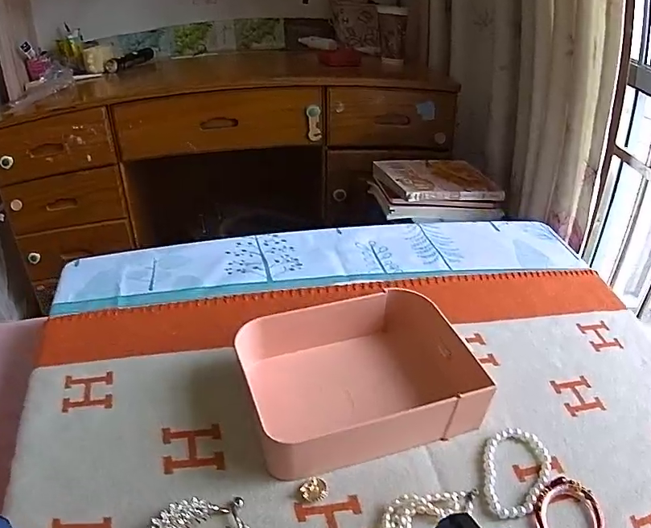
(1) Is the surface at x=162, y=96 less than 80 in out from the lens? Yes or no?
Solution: Yes.
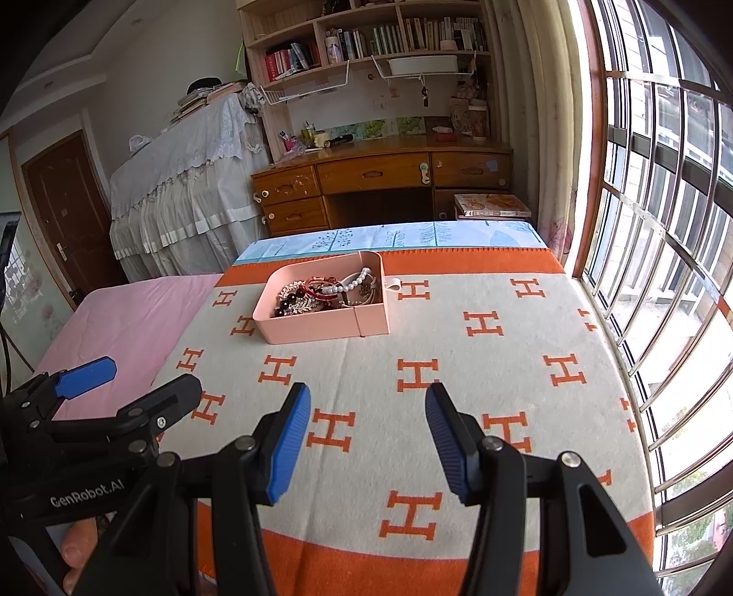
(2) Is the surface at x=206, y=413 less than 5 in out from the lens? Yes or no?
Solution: No.
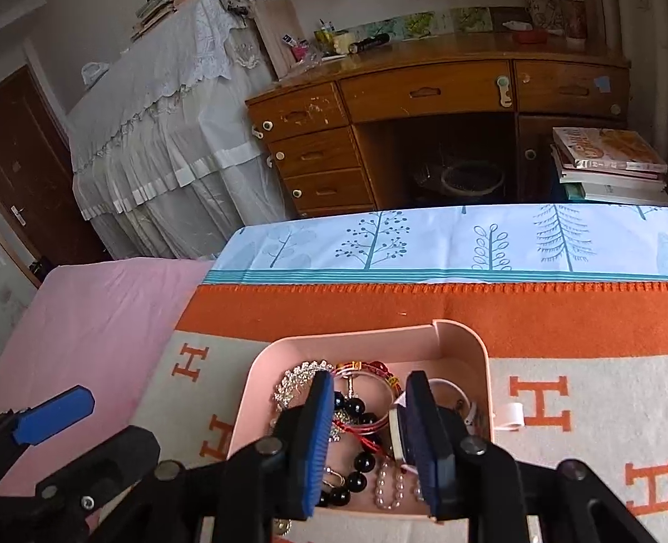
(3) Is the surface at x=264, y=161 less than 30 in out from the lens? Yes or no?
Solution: No.
